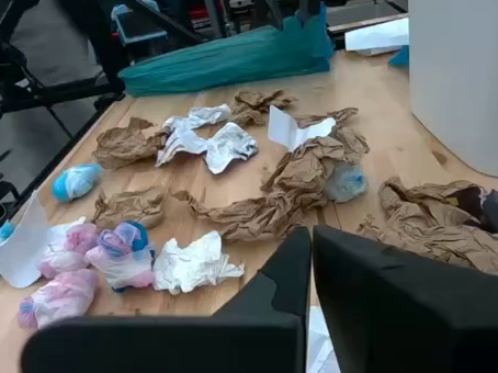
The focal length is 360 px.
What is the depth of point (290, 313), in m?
0.06
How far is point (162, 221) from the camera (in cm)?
36.8
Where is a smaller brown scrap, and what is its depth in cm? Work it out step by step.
Location: (134, 204)
Opposite edges: (95, 207), (161, 207)
Apparent size = 161 − 95 = 66 px
Physical size ≈ 7.4 cm
Depth = focal length × physical size ÷ apparent size = 360 × 7.4 ÷ 66 = 40.4 cm
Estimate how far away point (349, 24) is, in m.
0.78
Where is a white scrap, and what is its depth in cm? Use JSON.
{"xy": [192, 267], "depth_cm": 28.5}
